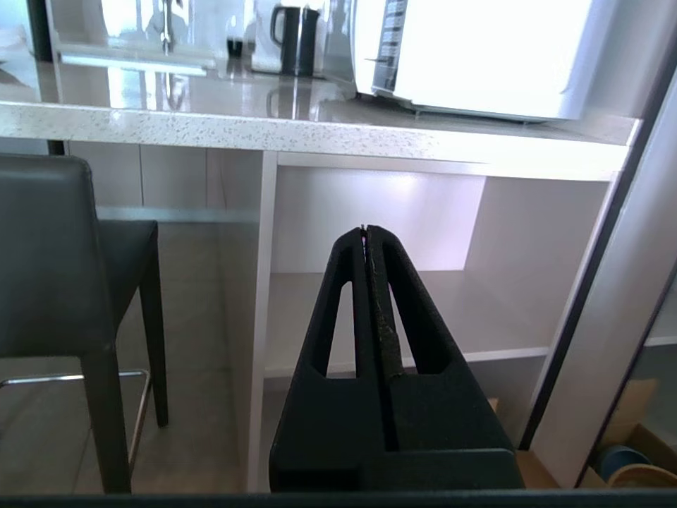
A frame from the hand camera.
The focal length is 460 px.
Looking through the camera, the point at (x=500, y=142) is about 64 centimetres away.
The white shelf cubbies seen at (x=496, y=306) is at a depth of 101 centimetres.
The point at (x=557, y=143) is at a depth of 67 centimetres.
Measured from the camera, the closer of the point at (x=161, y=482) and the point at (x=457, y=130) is the point at (x=457, y=130).
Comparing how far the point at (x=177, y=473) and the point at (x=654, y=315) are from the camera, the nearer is the point at (x=654, y=315).
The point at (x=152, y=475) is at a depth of 106 centimetres.
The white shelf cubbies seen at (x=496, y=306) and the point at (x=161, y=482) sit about 87 centimetres from each other.
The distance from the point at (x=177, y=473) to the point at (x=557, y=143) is 106 centimetres.
